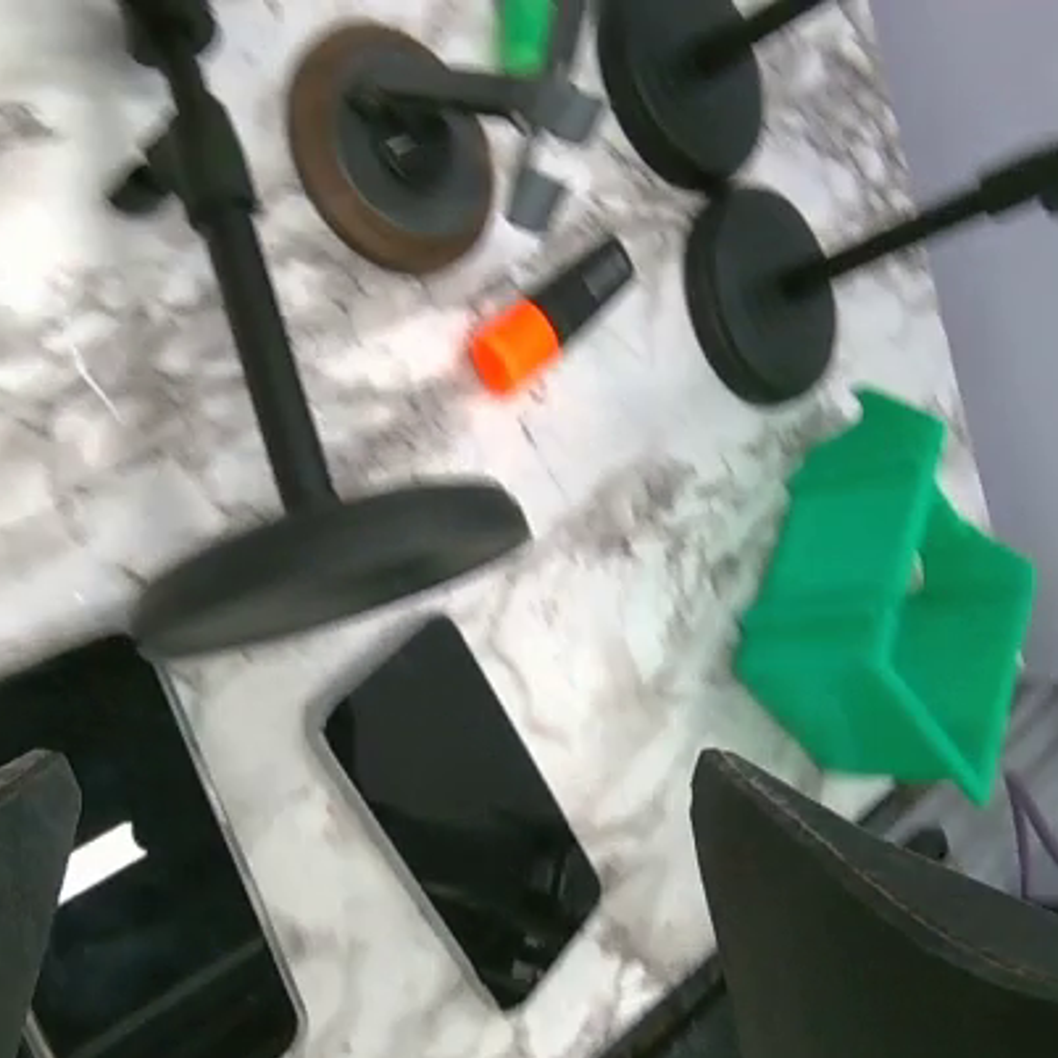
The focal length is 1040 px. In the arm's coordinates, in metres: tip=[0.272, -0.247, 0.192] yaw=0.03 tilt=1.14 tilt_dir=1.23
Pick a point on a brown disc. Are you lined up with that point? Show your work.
Brown disc: at (406, 230)
Where the gripper would land, going straight down: (9, 781)
Gap right in the picture ≈ 0.124 m
Gap up in the picture ≈ 0.200 m
Picture right, in the arm's axes = (cos(yaw), sin(yaw)) = (cos(0.03), sin(0.03)) = (1.000, 0.030)
Picture up, in the arm's axes = (-sin(yaw), cos(yaw)) = (-0.030, 1.000)
Move = gap right × picture right + gap up × picture up = 0.124 × (1.000, 0.030) + 0.200 × (-0.030, 1.000) = (0.118, 0.204) m
New position = tip + move = (0.272, -0.247) + (0.118, 0.204) = (0.390, -0.043) m
Length of the move = √(0.118² + 0.204²) = 0.236 m
Lined up (within 0.02 m)? 0.236 ≥ 0.02, so no
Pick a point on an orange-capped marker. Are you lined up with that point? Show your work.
Orange-capped marker: at (511, 348)
Where the gripper would land, going straight down: (9, 781)
Gap right in the picture ≈ 0.171 m
Gap up in the picture ≈ 0.165 m
Picture right, in the arm's axes = (cos(yaw), sin(yaw)) = (cos(0.03), sin(0.03)) = (1.000, 0.030)
Picture up, in the arm's axes = (-sin(yaw), cos(yaw)) = (-0.030, 1.000)
Move = gap right × picture right + gap up × picture up = 0.171 × (1.000, 0.030) + 0.165 × (-0.030, 1.000) = (0.166, 0.170) m
New position = tip + move = (0.272, -0.247) + (0.166, 0.170) = (0.438, -0.077) m
Length of the move = √(0.166² + 0.170²) = 0.238 m
Lined up (within 0.02 m)? 0.238 ≥ 0.02, so no
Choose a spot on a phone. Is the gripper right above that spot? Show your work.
Phone: at (425, 743)
Where the gripper would land, going straight down: (9, 781)
Gap right in the picture ≈ 0.138 m
Gap up in the picture ≈ 0.014 m
Picture right, in the arm's axes = (cos(yaw), sin(yaw)) = (cos(0.03), sin(0.03)) = (1.000, 0.030)
Picture up, in the arm's axes = (-sin(yaw), cos(yaw)) = (-0.030, 1.000)
Move = gap right × picture right + gap up × picture up = 0.138 × (1.000, 0.030) + 0.014 × (-0.030, 1.000) = (0.138, 0.018) m
New position = tip + move = (0.272, -0.247) + (0.138, 0.018) = (0.410, -0.229) m
Length of the move = √(0.138² + 0.018²) = 0.139 m
Lined up (within 0.02 m)? 0.139 ≥ 0.02, so no
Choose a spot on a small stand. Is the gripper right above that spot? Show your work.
Small stand: at (764, 277)
Where the gripper would land, going straight down: (9, 781)
Gap right in the picture ≈ 0.337 m
Gap up in the picture ≈ 0.246 m
Picture right, in the arm's axes = (cos(yaw), sin(yaw)) = (cos(0.03), sin(0.03)) = (1.000, 0.030)
Picture up, in the arm's axes = (-sin(yaw), cos(yaw)) = (-0.030, 1.000)
Move = gap right × picture right + gap up × picture up = 0.337 × (1.000, 0.030) + 0.246 × (-0.030, 1.000) = (0.330, 0.256) m
New position = tip + move = (0.272, -0.247) + (0.330, 0.256) = (0.602, 0.009) m
Length of the move = √(0.330² + 0.256²) = 0.418 m
Lined up (within 0.02 m)? 0.418 ≥ 0.02, so no
